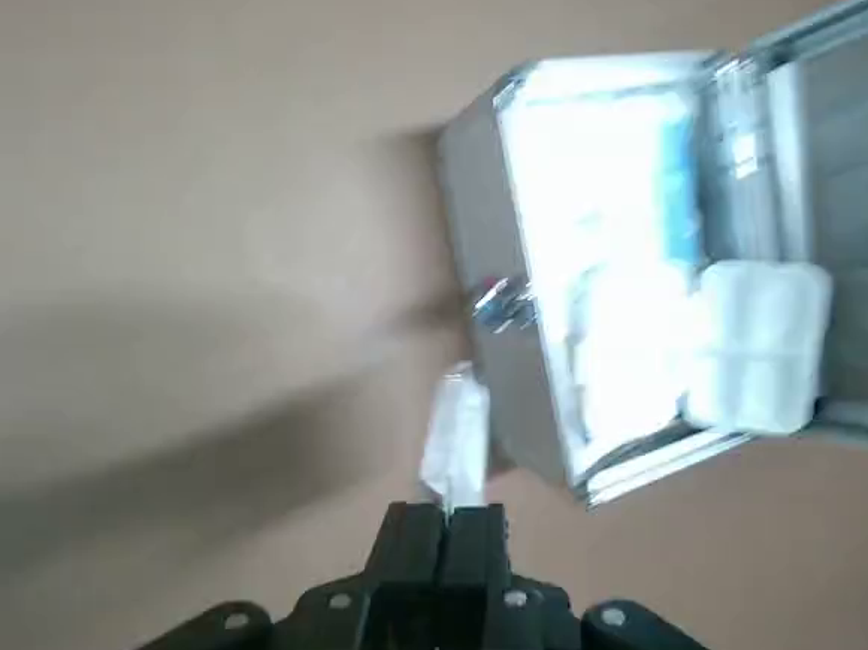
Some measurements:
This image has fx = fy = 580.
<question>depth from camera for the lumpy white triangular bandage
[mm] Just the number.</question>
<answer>385</answer>
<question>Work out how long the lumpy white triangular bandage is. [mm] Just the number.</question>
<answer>111</answer>
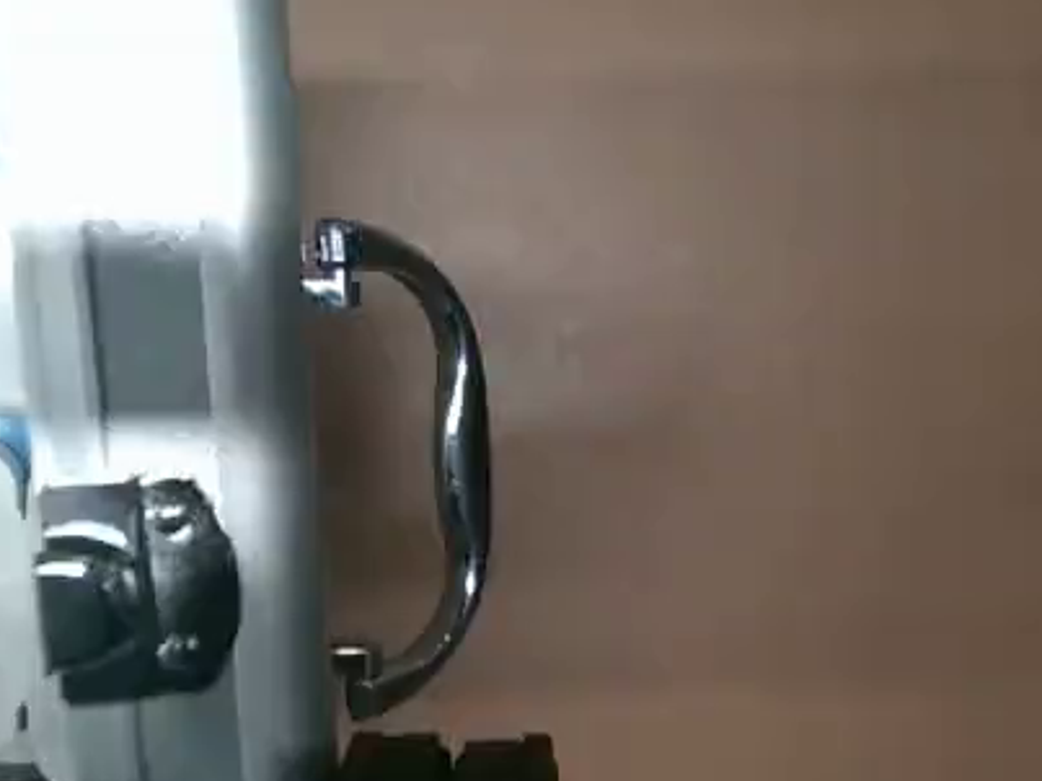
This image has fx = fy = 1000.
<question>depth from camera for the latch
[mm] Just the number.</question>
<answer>143</answer>
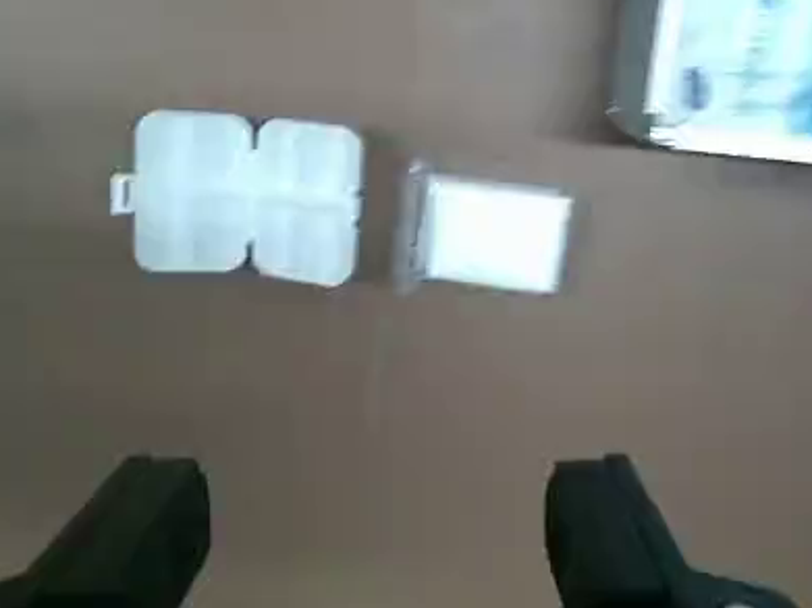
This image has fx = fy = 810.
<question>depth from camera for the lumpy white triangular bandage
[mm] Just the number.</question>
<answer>560</answer>
